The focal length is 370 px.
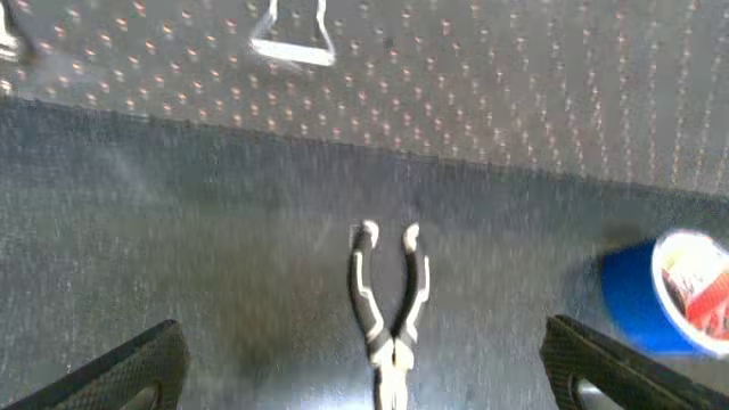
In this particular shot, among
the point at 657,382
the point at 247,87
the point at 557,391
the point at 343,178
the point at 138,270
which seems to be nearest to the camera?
the point at 657,382

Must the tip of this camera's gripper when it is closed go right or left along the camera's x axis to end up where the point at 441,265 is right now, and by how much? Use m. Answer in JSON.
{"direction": "right", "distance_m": 0.067}

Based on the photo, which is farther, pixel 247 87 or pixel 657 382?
pixel 247 87

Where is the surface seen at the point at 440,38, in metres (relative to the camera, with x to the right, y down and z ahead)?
(0.054, -0.108, 0.236)

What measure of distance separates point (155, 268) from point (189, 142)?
0.099m

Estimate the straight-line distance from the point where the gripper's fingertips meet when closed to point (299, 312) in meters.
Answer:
0.167

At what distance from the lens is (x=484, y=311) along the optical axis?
284 mm

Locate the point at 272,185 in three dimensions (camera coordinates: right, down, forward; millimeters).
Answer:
(-65, -16, 286)

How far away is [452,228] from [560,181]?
13.2 centimetres

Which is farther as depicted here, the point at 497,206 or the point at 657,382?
the point at 497,206

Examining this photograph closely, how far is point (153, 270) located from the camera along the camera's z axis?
244mm

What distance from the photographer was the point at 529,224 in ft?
1.066

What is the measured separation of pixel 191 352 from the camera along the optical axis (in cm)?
23.1

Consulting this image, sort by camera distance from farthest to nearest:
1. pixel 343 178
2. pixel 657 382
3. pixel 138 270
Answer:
pixel 343 178, pixel 138 270, pixel 657 382

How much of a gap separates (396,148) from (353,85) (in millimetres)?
75

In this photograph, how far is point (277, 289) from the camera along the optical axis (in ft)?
0.843

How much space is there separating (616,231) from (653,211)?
5.8 cm

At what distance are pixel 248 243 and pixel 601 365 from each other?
0.758 ft

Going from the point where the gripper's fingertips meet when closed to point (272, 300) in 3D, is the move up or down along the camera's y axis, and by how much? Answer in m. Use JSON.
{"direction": "down", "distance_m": 0.029}

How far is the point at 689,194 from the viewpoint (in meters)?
0.372

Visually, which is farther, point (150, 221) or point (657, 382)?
point (150, 221)

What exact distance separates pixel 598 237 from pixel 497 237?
10.6 cm

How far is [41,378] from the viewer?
0.209m

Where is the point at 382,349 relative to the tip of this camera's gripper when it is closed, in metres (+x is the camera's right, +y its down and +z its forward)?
(0.018, 0.064, 0.160)

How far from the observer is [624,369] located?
0.066m

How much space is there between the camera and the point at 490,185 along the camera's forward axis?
33.2 centimetres

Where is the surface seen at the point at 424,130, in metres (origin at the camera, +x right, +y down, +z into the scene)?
(0.055, -0.062, 0.302)
